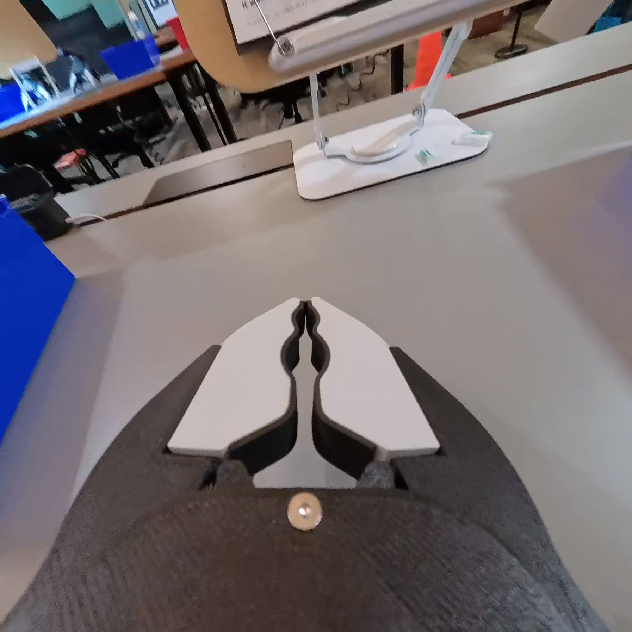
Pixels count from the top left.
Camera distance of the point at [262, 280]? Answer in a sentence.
From the lens, the point at [262, 280] is about 10.8 in away.
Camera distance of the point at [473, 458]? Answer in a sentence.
From the lens, the point at [473, 458] is about 2.5 in away.
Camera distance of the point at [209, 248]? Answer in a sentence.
From the lens, the point at [209, 248] is about 13.0 in away.
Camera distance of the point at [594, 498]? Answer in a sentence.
From the lens, the point at [594, 498] is about 5.1 in away.
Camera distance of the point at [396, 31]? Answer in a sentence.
From the lens, the point at [396, 31] is about 9.1 in away.
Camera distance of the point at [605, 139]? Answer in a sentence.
From the lens, the point at [605, 139] is about 11.5 in away.
